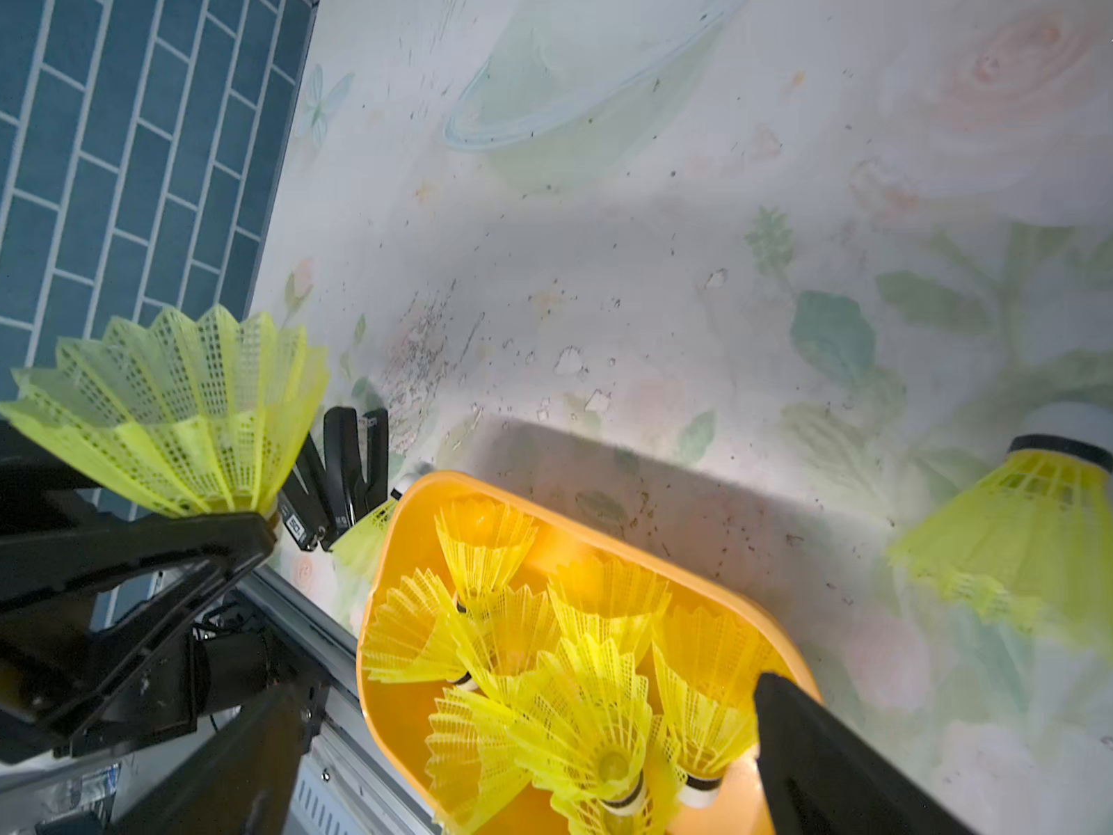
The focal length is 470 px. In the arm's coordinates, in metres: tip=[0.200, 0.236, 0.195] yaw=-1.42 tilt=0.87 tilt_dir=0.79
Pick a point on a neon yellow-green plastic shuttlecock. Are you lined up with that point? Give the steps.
Neon yellow-green plastic shuttlecock: pixel (472, 767)
Where the gripper would land, going straight down: (704, 608)
Error right in the picture: about -0.122 m
Error up in the picture: about -0.086 m
Picture right, in the arm's axes = (cos(yaw), sin(yaw)) = (cos(-1.42), sin(-1.42)) = (0.150, -0.989)
Picture up, in the arm's axes = (-sin(yaw), cos(yaw)) = (0.989, 0.150)
Move = error right * picture right + error up * picture up = -0.122 * (0.150, -0.989) + (-0.086) * (0.989, 0.150) = (-0.103, 0.108) m
New position = tip + move = (0.200, 0.236) + (-0.103, 0.108) = (0.097, 0.344) m
Length of the move = sqrt((-0.103)^2 + 0.108^2) = 0.149 m
Lined up (within 0.02 m)? 0.149 >= 0.02, so no
